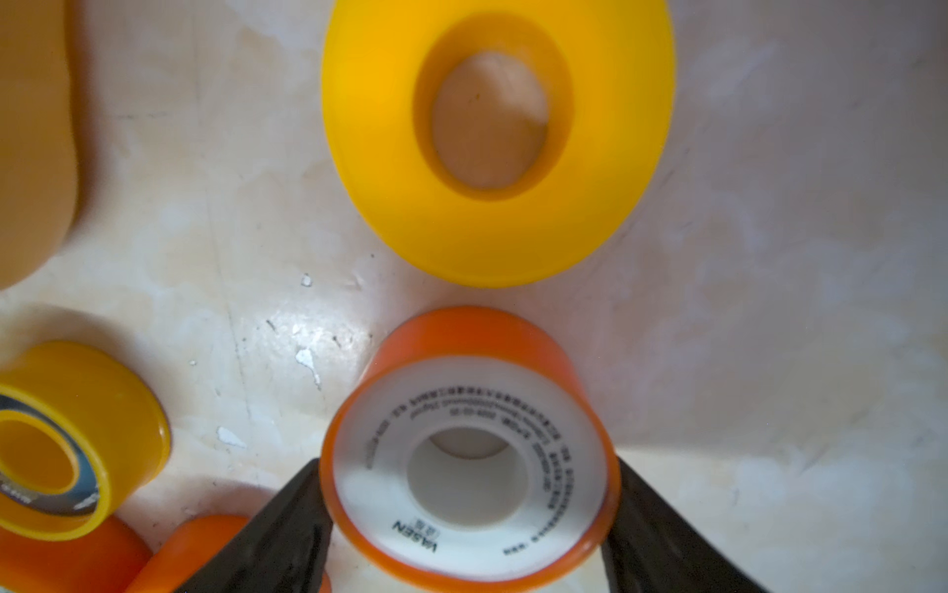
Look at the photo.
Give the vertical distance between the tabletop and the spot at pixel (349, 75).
Measured up from the tabletop, the spot at pixel (349, 75) is at 2.6 cm.
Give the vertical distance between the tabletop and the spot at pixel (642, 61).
Measured up from the tabletop, the spot at pixel (642, 61) is at 2.5 cm.
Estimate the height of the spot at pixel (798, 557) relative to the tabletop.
Measured up from the tabletop, the spot at pixel (798, 557) is at 0.0 cm.
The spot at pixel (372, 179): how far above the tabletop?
The spot at pixel (372, 179) is 2.5 cm above the tabletop.
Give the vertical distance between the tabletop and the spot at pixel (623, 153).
Measured up from the tabletop, the spot at pixel (623, 153) is at 2.5 cm.
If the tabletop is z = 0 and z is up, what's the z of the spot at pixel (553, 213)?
Relative to the tabletop, the height of the spot at pixel (553, 213) is 2.5 cm.
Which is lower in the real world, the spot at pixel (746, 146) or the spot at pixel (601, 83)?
Of the spot at pixel (746, 146) and the spot at pixel (601, 83), the spot at pixel (746, 146) is lower.
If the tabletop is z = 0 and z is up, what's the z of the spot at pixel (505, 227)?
Measured up from the tabletop, the spot at pixel (505, 227) is at 2.5 cm.
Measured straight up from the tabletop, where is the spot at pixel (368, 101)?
The spot at pixel (368, 101) is 2.6 cm above the tabletop.
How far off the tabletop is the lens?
The camera is 8.8 cm above the tabletop.
